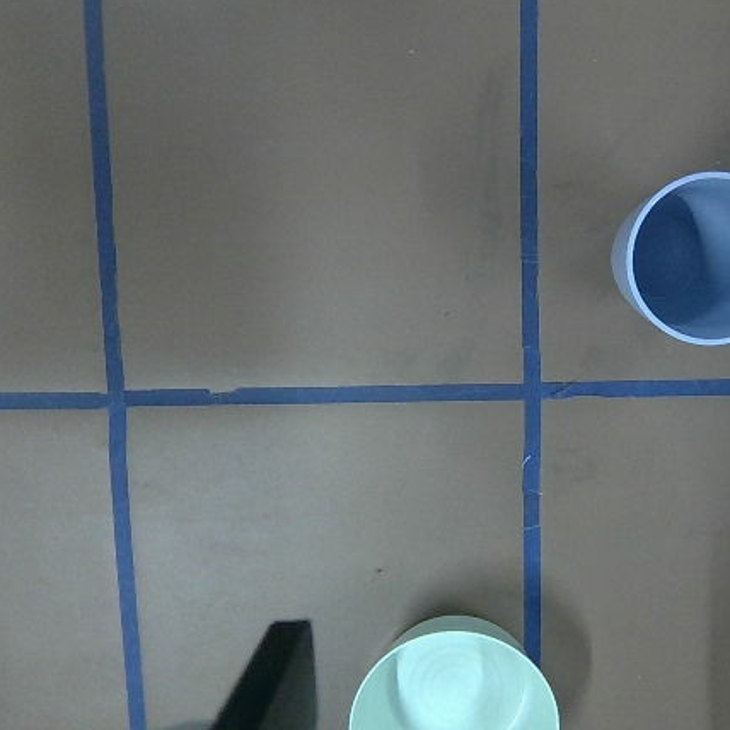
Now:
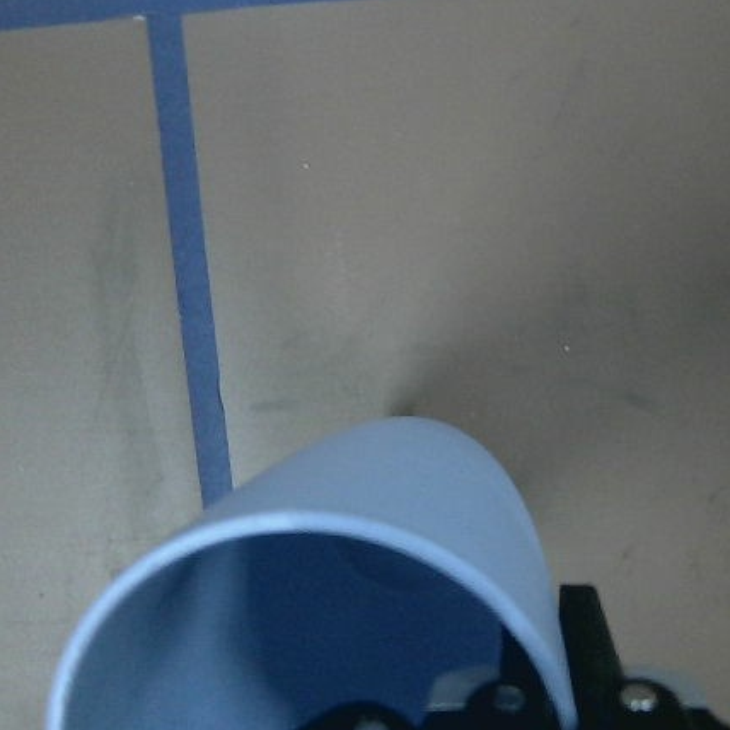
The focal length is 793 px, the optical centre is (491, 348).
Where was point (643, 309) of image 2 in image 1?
out of view
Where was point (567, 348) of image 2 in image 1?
[718, 163]
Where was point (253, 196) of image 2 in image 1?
[565, 74]
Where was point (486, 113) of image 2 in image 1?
[687, 39]
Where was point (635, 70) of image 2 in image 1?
out of view
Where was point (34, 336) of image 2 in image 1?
[441, 142]
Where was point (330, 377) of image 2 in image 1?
[595, 172]
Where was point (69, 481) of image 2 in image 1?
[449, 222]
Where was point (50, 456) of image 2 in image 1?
[441, 208]
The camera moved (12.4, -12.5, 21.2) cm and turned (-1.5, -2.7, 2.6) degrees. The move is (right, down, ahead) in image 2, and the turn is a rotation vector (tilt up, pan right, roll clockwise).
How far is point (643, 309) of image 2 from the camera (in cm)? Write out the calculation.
Match in image 1: out of view, so can't triangulate
Estimated depth ≈ 23.1 cm
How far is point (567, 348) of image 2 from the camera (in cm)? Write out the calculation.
Match in image 1: (718, 163)
Lens distortion: small
Corrected for the turn = (718, 163) rotated by (1.5, 2.7, -2.6) degrees = (751, 127)
Shift in y = 127 - 348 = -221 px
Pixels from centre = 127 - 348 = -221 px
Depth = (focal length × move down - pixels from centre × move ahead) / shift = (793 × (-12.5) - (-221) × 21.2) / (-221) = (-9912.5 - (-4685.2)) / (-221) = -5227.3 / (-221) = 23.7 cm
